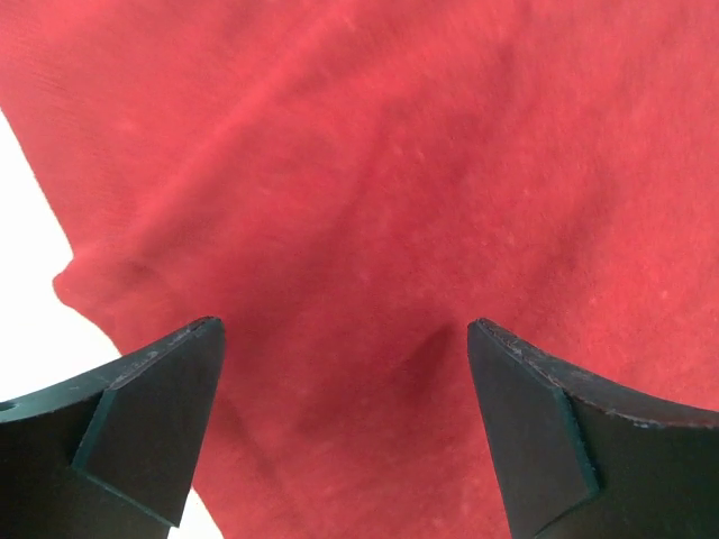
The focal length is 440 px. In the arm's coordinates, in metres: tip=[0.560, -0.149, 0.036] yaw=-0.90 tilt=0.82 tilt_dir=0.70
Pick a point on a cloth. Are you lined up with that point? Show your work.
Cloth: at (351, 179)
Where the gripper would land if lowered vertically: (348, 316)
Offset right in the picture ~ 0.002 m
Offset up in the picture ~ 0.051 m
Picture right, in the arm's axes = (cos(yaw), sin(yaw)) = (cos(-0.90), sin(-0.90)) = (0.622, -0.783)
Picture up, in the arm's axes = (-sin(yaw), cos(yaw)) = (0.783, 0.622)
Move = offset right * picture right + offset up * picture up = 0.002 * (0.622, -0.783) + 0.051 * (0.783, 0.622) = (0.041, 0.030) m
Target = tip + move = (0.560, -0.149) + (0.041, 0.030) = (0.601, -0.119) m
Length of the move = sqrt(0.041**2 + 0.030**2) = 0.051 m
Lined up (within 0.02 m)? 0.051 >= 0.02, so no
